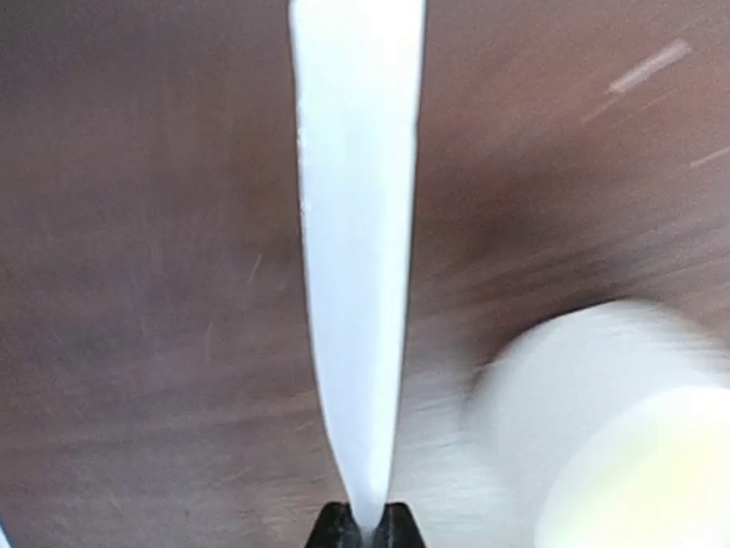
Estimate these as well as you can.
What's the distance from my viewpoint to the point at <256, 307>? 23.9 cm
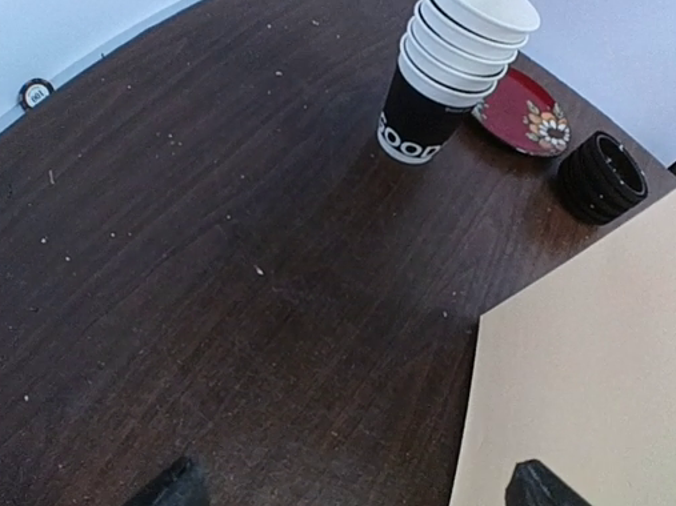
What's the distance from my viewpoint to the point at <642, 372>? 16.9 cm
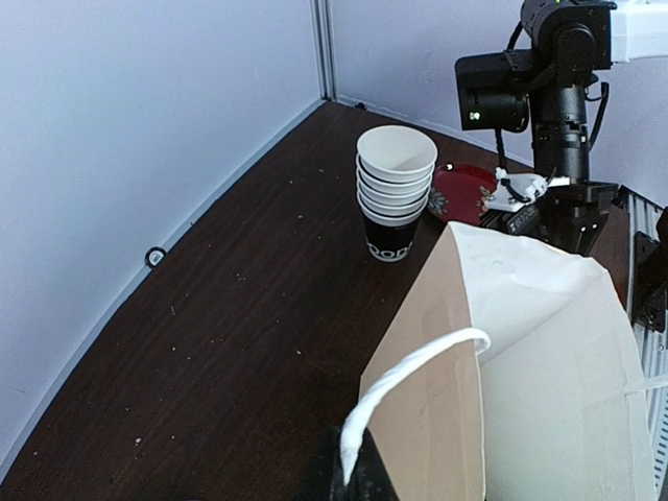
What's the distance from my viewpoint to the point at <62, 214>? 37.0 cm
